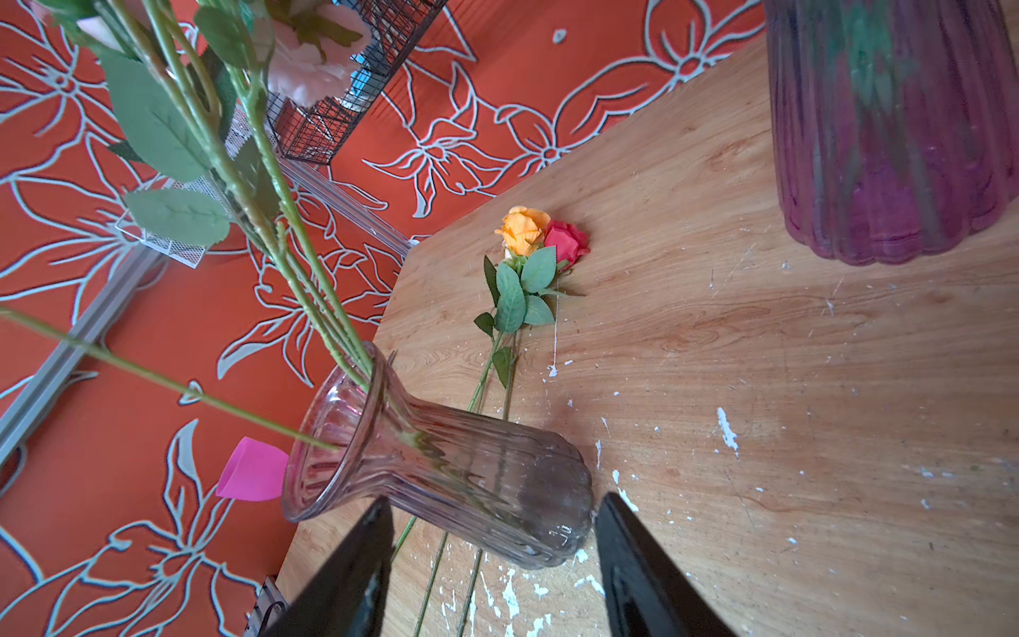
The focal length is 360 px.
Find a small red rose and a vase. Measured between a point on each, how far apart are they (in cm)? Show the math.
Small red rose: at (564, 235), depth ≈ 42.0 cm
Vase: at (486, 476), depth ≈ 23.8 cm
Offset in the image plane ≈ 20.4 cm
Depth offset = 42.0 - 23.8 = 18.2 cm
Total distance = √(offset in the image plane² + depth offset²) = √(20.4² + 18.2²) = 27.3 cm
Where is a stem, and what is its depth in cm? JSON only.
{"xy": [136, 368], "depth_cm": 60.2}
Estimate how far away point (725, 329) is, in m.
0.284
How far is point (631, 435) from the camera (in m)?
0.300
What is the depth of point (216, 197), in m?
0.214
